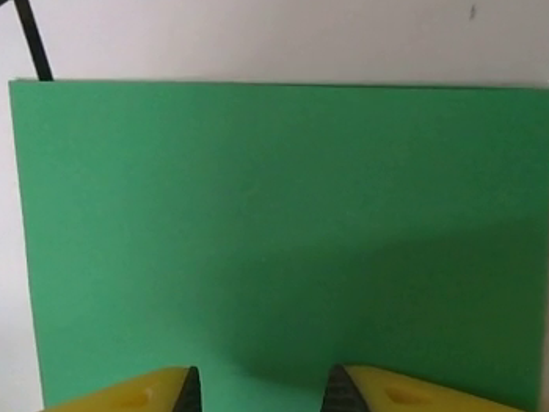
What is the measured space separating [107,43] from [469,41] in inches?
2.30

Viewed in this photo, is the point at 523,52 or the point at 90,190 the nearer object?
the point at 523,52

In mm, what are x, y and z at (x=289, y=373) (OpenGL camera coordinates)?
(2, -26, -98)

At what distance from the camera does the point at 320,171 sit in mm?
87

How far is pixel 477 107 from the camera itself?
7.4 centimetres

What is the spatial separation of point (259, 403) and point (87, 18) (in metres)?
0.070

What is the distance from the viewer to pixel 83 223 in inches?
4.47

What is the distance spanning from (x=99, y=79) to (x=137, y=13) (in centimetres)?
1.4

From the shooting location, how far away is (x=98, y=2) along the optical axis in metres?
0.100

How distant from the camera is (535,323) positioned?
0.253 ft

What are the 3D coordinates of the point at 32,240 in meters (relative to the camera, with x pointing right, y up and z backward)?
(-0.048, -0.007, -0.122)

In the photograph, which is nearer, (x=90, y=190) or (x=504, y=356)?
(x=504, y=356)

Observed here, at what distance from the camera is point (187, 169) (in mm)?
98

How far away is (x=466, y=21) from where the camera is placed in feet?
0.237

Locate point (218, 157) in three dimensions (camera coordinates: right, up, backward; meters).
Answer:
(-0.009, 0.008, -0.095)

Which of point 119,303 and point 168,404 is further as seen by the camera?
point 119,303

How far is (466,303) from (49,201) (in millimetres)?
78

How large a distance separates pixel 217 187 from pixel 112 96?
2.5 centimetres

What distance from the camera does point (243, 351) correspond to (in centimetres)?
10.1

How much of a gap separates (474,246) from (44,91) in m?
0.079

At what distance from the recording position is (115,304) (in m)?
0.114
